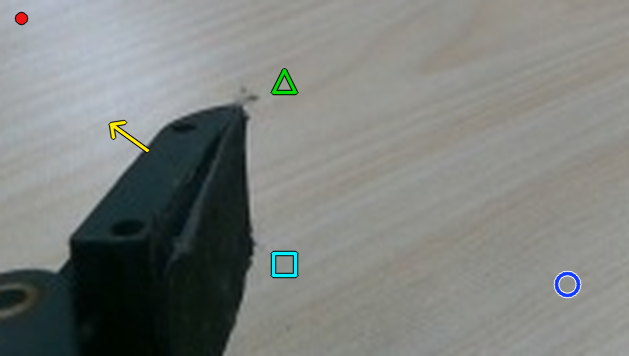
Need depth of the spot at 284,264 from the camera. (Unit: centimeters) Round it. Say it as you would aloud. Seventeen centimetres.
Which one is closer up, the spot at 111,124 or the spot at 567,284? The spot at 567,284.
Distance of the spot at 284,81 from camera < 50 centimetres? Yes.
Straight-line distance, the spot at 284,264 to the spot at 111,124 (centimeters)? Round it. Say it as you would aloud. Seven centimetres.
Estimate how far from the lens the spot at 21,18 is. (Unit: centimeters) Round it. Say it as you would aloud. Twenty-six centimetres.
